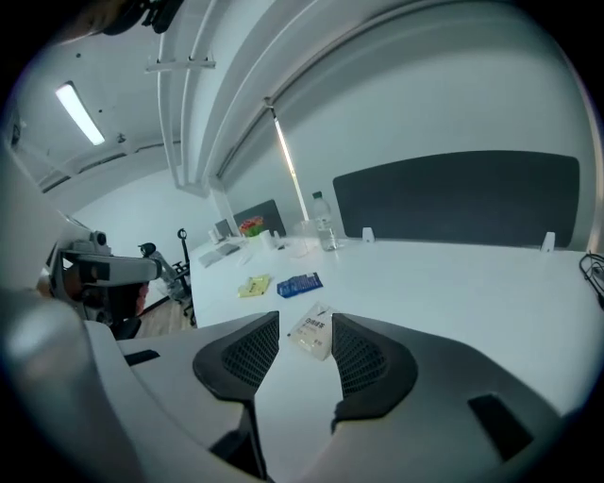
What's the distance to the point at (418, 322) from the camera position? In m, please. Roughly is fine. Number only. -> 0.18
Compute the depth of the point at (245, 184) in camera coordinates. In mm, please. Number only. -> 1590
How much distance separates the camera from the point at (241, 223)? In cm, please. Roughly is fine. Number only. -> 129
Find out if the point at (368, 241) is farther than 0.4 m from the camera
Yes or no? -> yes
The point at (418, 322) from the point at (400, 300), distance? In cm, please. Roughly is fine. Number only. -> 6
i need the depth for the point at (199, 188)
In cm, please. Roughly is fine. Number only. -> 262
